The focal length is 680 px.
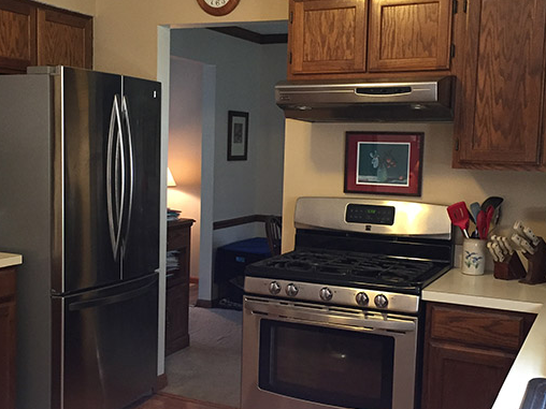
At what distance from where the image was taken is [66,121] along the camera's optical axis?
3140 mm

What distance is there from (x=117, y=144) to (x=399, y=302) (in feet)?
5.30

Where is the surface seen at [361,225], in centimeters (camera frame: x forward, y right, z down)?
(334, 43, 10)

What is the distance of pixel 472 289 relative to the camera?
275cm

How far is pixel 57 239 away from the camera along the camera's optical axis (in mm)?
3158

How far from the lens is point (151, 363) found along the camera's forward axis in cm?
383

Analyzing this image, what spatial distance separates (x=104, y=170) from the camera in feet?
11.0

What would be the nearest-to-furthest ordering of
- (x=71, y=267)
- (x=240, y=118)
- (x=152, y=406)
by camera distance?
(x=71, y=267), (x=152, y=406), (x=240, y=118)

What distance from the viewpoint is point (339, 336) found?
9.29 ft

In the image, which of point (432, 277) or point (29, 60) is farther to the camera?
point (29, 60)

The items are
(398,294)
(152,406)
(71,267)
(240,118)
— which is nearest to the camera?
(398,294)

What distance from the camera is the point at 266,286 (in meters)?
2.94

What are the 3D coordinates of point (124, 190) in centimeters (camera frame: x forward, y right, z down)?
(347, -75, -7)

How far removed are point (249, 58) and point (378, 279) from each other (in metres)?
4.33

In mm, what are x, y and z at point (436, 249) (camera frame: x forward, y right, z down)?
(3199, 765, 210)

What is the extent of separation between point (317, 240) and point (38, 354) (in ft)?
4.75

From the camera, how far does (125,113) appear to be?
11.3 ft

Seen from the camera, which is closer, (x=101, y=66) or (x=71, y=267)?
(x=71, y=267)

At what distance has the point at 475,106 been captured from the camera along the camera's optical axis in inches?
114

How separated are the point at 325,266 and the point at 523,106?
42.0 inches

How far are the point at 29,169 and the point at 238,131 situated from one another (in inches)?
139

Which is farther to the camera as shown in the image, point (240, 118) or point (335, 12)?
point (240, 118)

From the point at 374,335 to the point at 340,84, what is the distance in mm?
1063
